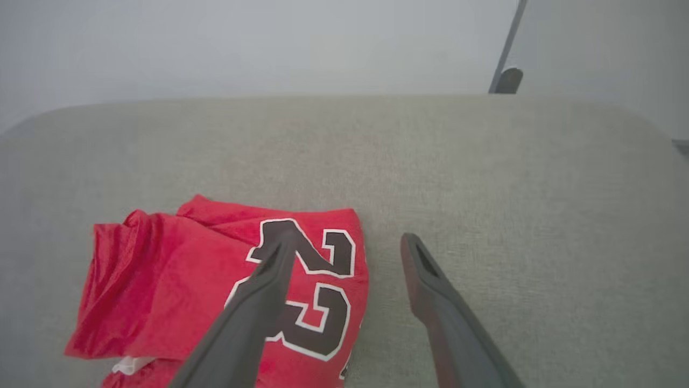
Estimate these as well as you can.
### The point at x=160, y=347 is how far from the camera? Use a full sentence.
The point at x=160, y=347 has a depth from the camera of 17.8 cm.

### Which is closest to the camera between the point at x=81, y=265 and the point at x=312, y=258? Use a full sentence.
Measured from the camera, the closer of the point at x=81, y=265 and the point at x=312, y=258 is the point at x=312, y=258.

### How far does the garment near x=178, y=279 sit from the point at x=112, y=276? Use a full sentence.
The 3D distance between the point at x=112, y=276 and the garment near x=178, y=279 comes to 5.6 cm.

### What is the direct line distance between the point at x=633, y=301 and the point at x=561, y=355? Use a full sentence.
The point at x=561, y=355 lies at a distance from the point at x=633, y=301 of about 7.9 cm.

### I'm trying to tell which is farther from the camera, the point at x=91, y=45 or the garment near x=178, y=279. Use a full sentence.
Of the point at x=91, y=45 and the garment near x=178, y=279, the camera is farther from the point at x=91, y=45.

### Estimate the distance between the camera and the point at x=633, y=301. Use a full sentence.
The camera depth at the point at x=633, y=301 is 19.7 cm.

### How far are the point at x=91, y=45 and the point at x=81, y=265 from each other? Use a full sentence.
A straight line from the point at x=91, y=45 to the point at x=81, y=265 would be 57.3 cm long.

